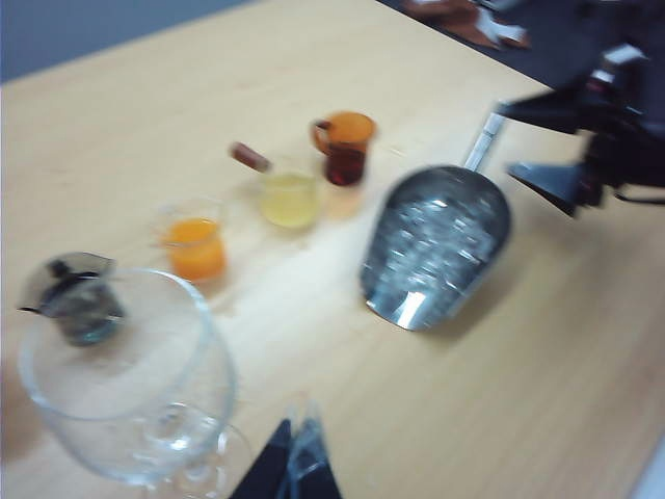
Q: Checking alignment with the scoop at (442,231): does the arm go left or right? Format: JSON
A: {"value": "right"}
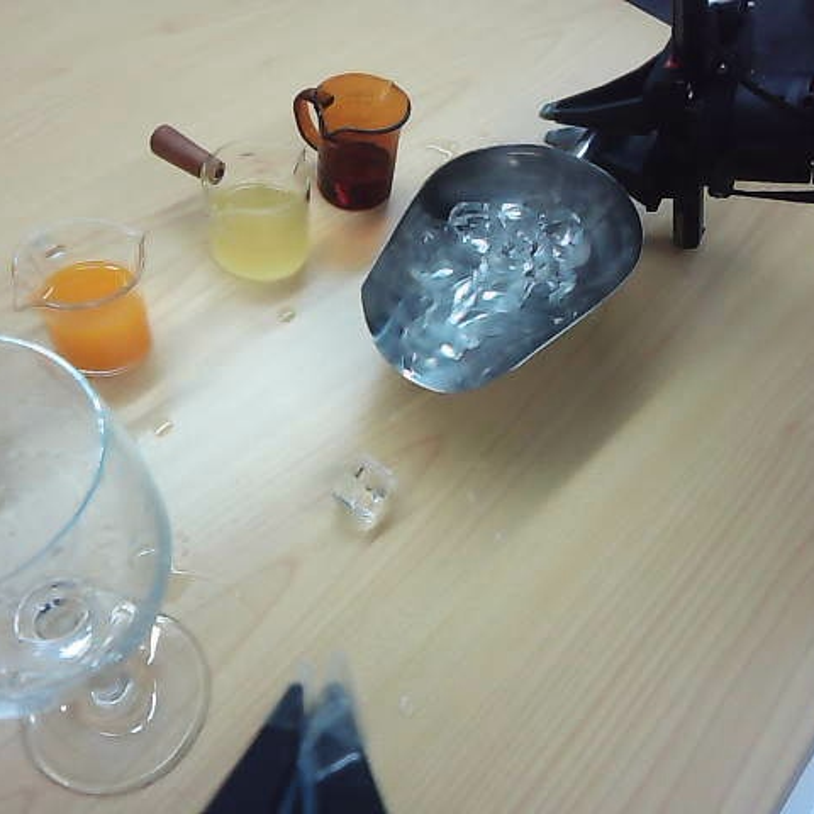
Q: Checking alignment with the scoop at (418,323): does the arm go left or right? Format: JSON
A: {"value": "right"}
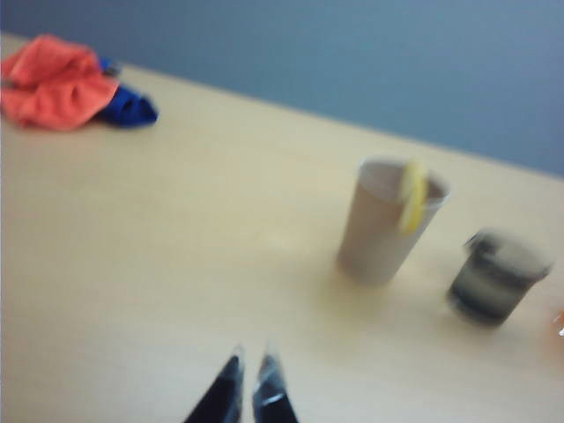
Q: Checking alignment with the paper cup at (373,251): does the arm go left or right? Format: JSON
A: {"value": "right"}
